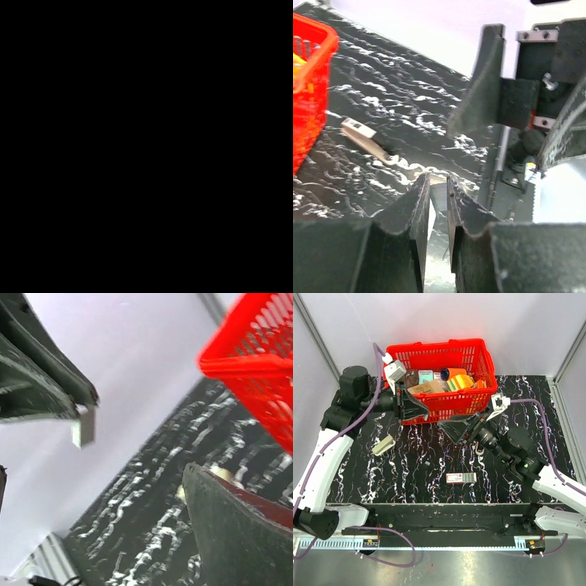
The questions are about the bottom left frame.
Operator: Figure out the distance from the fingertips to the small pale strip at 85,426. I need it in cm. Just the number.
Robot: 4.8
